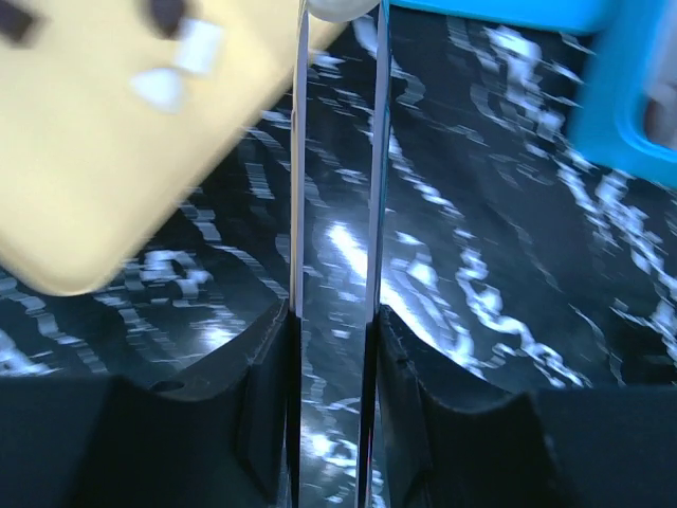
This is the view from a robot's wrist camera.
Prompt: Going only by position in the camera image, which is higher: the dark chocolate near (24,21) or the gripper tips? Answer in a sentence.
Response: In the camera image, the dark chocolate near (24,21) appears higher than the gripper tips.

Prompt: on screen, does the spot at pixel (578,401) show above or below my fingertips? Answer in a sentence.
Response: The spot at pixel (578,401) appears below the fingertips in the 2D image.

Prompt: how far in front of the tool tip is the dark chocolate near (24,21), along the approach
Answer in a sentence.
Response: Along the tool axis, the dark chocolate near (24,21) sits beyond the tool tip by 21.0 centimeters.

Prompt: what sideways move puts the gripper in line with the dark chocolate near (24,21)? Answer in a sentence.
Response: In the left-right direction, the dark chocolate near (24,21) is displaced from the claw by 20.7 centimeters left.

